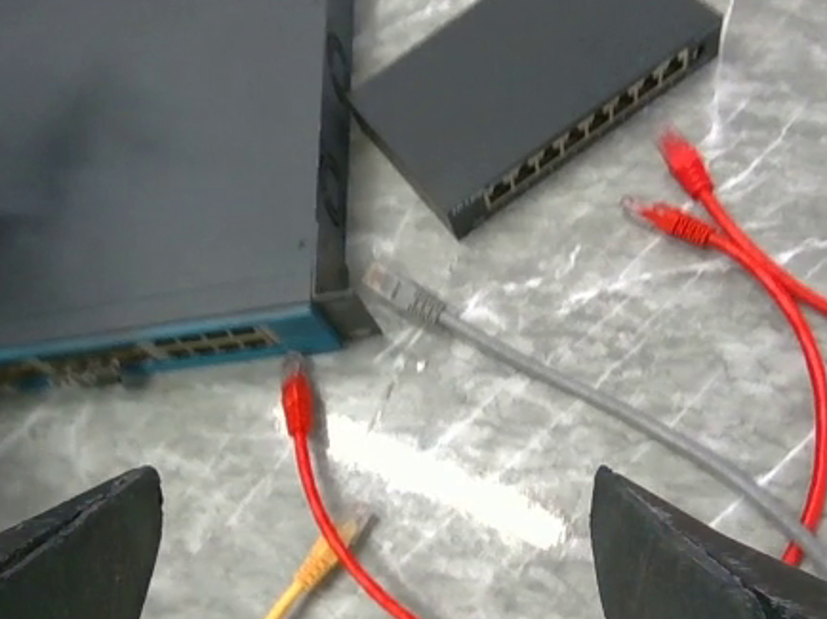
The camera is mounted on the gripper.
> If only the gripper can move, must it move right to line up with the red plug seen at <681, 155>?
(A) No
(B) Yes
(B) Yes
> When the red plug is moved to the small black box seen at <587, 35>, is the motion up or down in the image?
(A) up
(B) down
(A) up
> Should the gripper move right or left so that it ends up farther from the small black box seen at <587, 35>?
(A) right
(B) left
(B) left
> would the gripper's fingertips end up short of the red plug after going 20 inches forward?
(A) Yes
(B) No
(B) No
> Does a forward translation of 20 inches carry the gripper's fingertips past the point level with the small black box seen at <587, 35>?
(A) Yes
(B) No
(A) Yes
